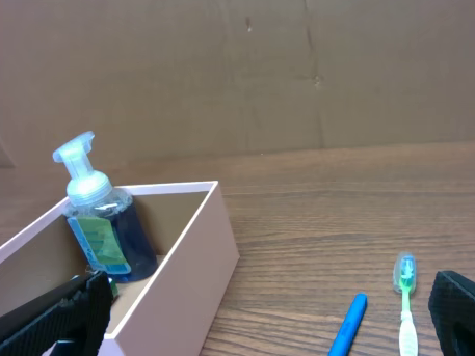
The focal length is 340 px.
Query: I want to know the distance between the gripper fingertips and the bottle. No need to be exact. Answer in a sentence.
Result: From the fingertips, the distance to the bottle comes to 31 cm.
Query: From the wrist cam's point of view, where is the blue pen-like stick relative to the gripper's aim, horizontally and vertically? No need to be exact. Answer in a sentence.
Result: To face the blue pen-like stick head-on, the hand should translate 7 cm right and 16 cm down.
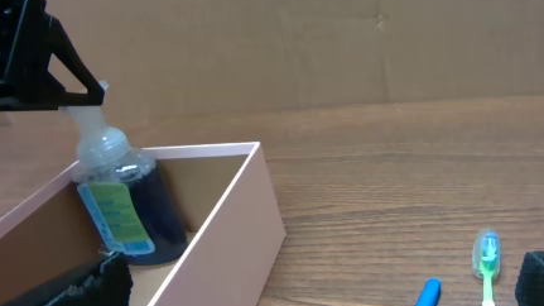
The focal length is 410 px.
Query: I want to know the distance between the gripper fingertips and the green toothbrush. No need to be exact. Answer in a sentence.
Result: From the fingertips, the distance to the green toothbrush comes to 26 cm.
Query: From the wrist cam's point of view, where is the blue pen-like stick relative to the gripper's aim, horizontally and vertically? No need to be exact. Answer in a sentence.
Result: To face the blue pen-like stick head-on, the hand should translate 8 cm right and 16 cm down.
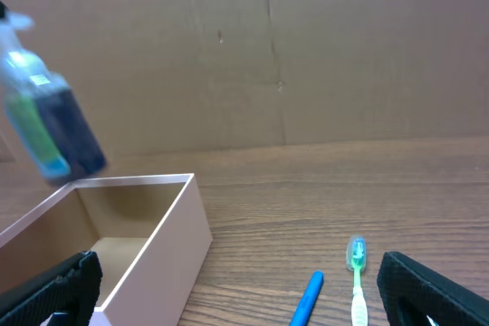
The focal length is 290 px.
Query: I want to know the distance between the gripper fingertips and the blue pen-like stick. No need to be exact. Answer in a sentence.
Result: From the fingertips, the distance to the blue pen-like stick comes to 21 cm.
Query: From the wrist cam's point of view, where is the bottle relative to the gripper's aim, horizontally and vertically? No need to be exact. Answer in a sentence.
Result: To face the bottle head-on, the hand should translate 18 cm left and 1 cm up.
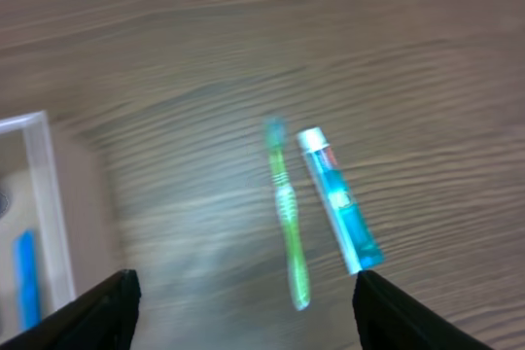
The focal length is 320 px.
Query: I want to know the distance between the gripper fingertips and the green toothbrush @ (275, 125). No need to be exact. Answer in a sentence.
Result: From the fingertips, the distance to the green toothbrush comes to 26 cm.
